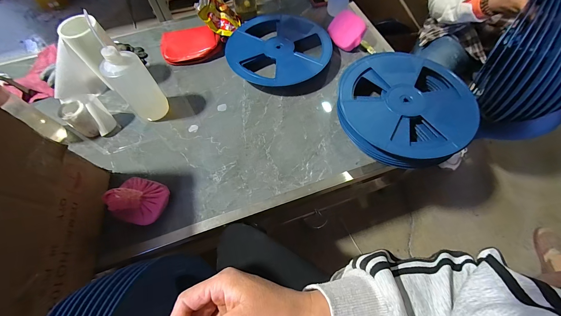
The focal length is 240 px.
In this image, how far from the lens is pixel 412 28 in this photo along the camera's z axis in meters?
1.159

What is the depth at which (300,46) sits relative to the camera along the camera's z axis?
0.745m

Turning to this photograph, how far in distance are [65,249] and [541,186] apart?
1.563m

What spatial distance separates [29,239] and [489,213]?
55.74 inches

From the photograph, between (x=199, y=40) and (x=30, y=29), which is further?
(x=30, y=29)

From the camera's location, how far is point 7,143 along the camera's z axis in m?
0.371

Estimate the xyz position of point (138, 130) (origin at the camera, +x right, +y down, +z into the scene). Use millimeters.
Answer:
(-404, -78, 680)

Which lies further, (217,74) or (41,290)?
(217,74)

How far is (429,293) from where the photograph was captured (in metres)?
0.242

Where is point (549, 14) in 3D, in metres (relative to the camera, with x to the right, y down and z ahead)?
(0.593, -0.317, 0.525)

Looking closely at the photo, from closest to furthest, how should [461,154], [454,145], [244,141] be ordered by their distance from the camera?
[454,145]
[244,141]
[461,154]

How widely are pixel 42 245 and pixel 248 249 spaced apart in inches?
13.93

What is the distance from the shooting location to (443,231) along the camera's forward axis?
96.1 cm

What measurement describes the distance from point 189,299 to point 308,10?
3.288 feet

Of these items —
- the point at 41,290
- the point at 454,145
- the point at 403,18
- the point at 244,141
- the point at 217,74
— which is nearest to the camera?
the point at 41,290

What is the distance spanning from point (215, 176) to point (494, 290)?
531mm

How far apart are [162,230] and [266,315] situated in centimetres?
43.5

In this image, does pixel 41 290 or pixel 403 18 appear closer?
pixel 41 290

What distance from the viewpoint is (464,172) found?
105.0 centimetres

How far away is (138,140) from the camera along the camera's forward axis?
0.664m

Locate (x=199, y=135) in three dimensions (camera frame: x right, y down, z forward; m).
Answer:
(-0.226, -0.062, 0.660)

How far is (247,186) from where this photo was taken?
586 mm

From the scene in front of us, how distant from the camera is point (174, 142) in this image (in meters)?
0.654
